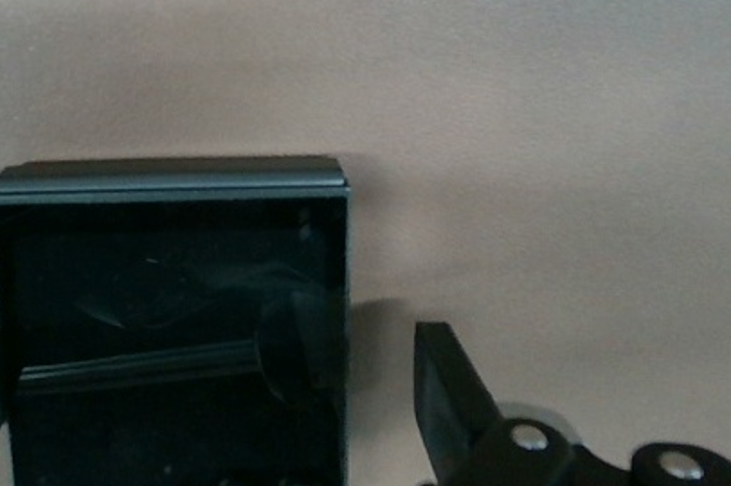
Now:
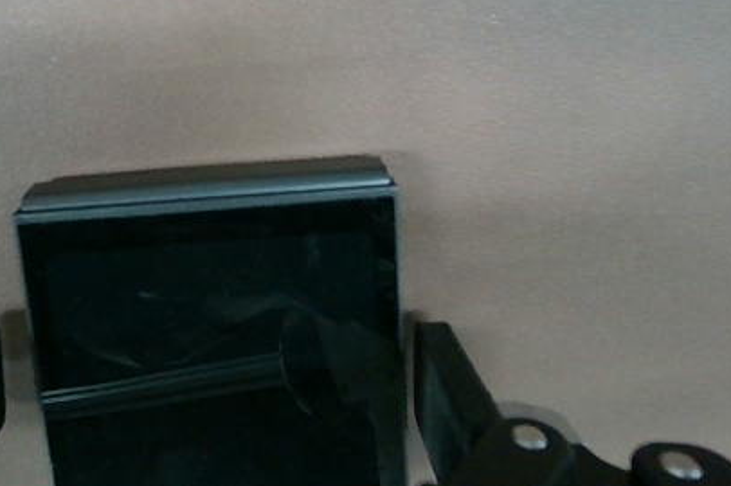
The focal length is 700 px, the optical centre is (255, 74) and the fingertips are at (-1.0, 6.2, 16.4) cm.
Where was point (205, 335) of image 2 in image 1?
[168, 320]
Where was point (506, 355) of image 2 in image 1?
[472, 335]
